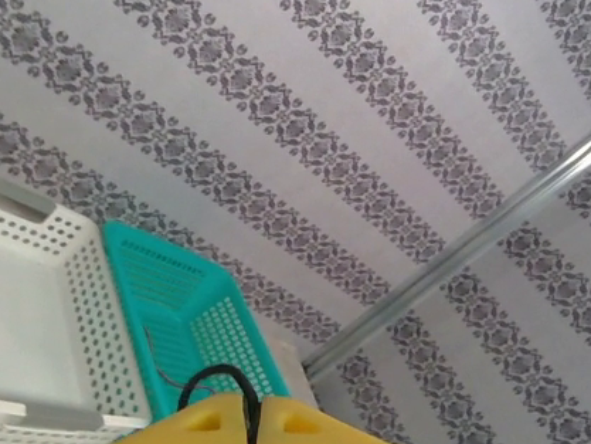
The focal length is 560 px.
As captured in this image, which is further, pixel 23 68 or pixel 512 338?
pixel 512 338

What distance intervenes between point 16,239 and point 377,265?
0.66 meters

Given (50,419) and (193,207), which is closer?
(50,419)

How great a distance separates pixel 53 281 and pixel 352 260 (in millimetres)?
548

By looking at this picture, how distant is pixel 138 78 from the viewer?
700mm

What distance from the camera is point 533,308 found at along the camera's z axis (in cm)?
97.9

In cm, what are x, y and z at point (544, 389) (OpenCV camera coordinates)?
(39.1, 26.4, 90.7)

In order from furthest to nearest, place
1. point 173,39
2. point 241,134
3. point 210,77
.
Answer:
1. point 241,134
2. point 210,77
3. point 173,39

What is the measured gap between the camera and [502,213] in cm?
107.3

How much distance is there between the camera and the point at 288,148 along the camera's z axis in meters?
0.85

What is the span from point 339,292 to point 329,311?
5.0 centimetres

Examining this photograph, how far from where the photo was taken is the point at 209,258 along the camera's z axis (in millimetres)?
931

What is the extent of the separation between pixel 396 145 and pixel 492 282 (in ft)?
1.10

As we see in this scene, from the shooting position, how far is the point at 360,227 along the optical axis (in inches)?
39.42

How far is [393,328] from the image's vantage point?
113.3cm

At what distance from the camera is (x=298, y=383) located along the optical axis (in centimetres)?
105.9

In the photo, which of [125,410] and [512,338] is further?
[512,338]

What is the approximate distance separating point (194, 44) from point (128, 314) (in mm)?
346

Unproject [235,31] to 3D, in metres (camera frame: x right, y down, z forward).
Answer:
(-0.077, -0.242, 0.708)

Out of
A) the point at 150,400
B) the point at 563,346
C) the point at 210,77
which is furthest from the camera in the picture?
the point at 563,346

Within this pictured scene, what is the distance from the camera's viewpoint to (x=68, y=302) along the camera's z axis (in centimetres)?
67.0

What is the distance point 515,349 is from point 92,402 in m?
0.70

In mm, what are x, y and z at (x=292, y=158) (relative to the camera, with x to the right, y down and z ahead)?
(-6, -98, 860)
